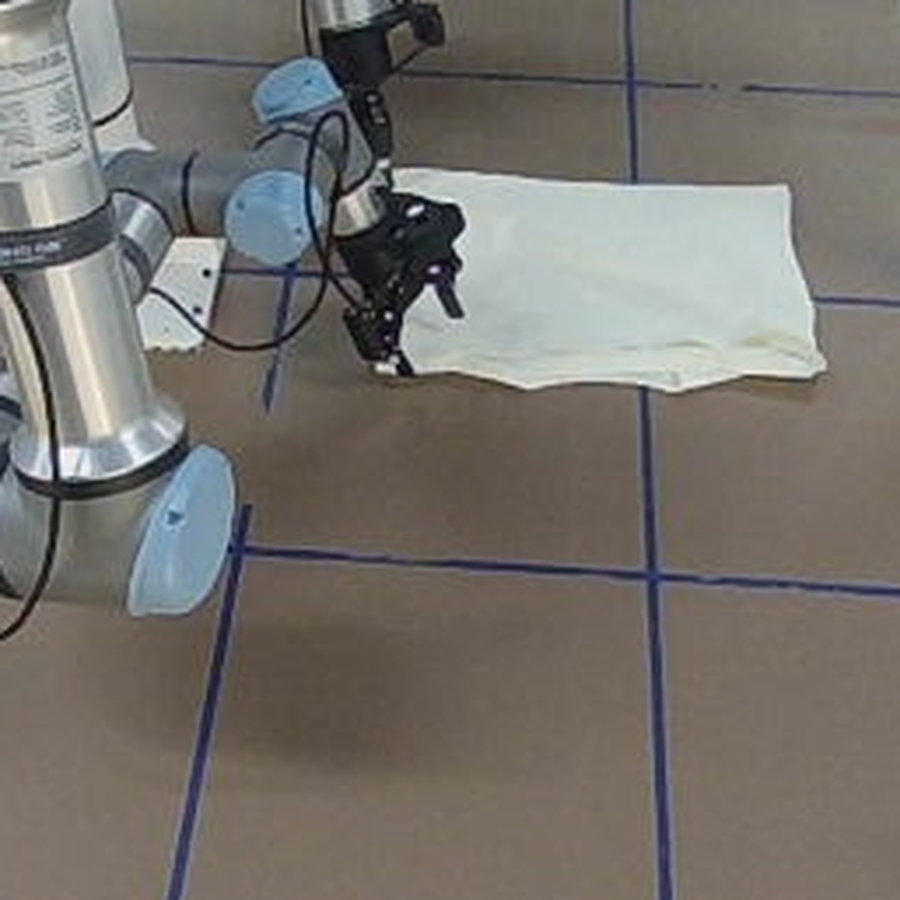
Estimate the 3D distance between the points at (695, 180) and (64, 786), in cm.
103.5
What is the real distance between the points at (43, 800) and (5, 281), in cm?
50.2
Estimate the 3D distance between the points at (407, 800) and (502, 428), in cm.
43.7
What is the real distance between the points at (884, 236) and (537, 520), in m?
0.601
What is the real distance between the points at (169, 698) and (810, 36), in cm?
130.2
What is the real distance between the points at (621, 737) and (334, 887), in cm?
28.3
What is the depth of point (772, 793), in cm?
110.4
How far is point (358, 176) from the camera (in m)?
1.199
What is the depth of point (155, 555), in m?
0.835
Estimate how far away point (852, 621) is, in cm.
121.2
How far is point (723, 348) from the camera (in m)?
1.388
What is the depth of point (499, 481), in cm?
130.3
